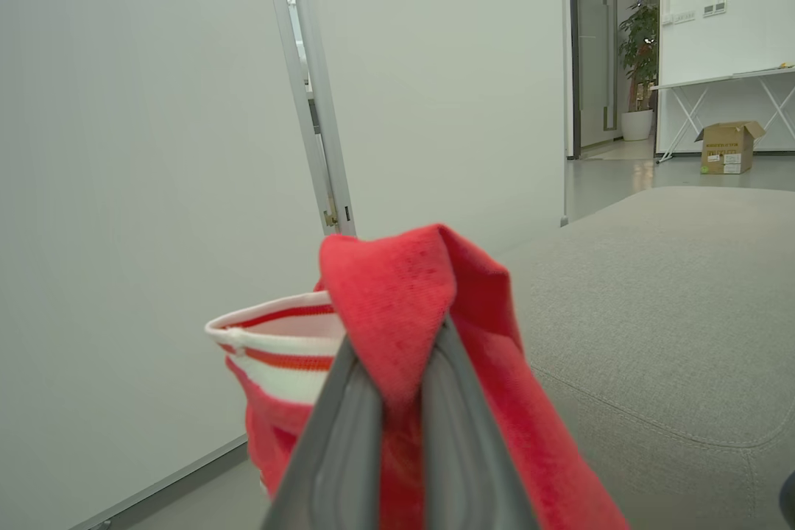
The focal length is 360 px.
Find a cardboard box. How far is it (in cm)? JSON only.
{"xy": [728, 146], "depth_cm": 253.6}
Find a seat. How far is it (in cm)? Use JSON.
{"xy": [691, 294], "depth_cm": 51.3}
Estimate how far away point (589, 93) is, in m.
4.018
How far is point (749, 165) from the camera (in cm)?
261.9
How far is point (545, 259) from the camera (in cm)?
72.0
